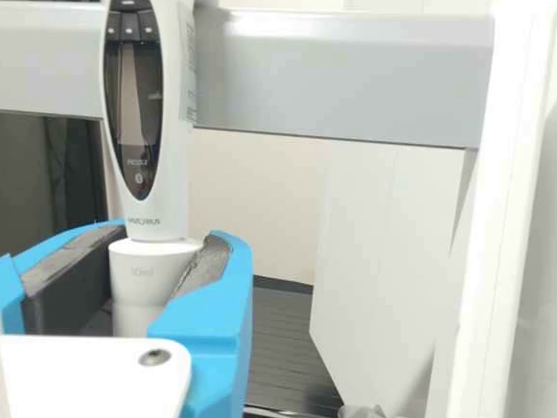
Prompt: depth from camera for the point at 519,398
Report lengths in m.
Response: 0.216 m.

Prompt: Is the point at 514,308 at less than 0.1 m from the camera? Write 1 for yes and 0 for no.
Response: 0

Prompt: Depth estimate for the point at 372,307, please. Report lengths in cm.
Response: 35.4 cm.

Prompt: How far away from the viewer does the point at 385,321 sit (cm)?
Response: 33.2 cm.

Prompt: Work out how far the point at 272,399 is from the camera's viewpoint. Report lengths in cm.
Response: 43.5 cm.

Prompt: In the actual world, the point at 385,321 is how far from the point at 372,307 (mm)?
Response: 24 mm.

